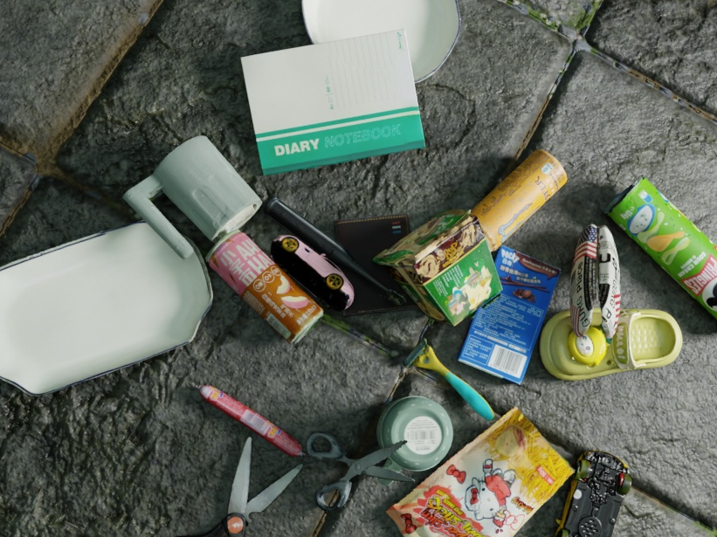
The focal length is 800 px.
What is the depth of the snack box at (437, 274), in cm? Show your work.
Endpoints: (396, 279), (479, 223)
Actual size ~ 12.2 cm
Size in pixels = sqrt((479 - 396)**2 + (279 - 223)**2) = 100 px
Distance = focal length * actual size / size in pixels = 800 * 12.2 / 100 = 97.6 cm
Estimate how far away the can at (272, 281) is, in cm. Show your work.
Endpoints: (219, 241), (308, 330)
Actual size ~ 15.1 cm
Size in pixels = sqrt((308 - 219)**2 + (330 - 241)**2) = 126 px
Distance = focal length * actual size / size in pixels = 800 * 15.1 / 126 = 95.9 cm
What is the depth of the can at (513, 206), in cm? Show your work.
Endpoints: (482, 232), (558, 160)
Actual size ~ 13.3 cm
Size in pixels = sqrt((558 - 482)**2 + (232 - 160)**2) = 105 px
Distance = focal length * actual size / size in pixels = 800 * 13.3 / 105 = 101.3 cm
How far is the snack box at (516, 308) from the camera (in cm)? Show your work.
Endpoints: (531, 257), (488, 373)
Actual size ~ 15.7 cm
Size in pixels = sqrt((531 - 488)**2 + (373 - 257)**2) = 124 px
Distance = focal length * actual size / size in pixels = 800 * 15.7 / 124 = 101.3 cm
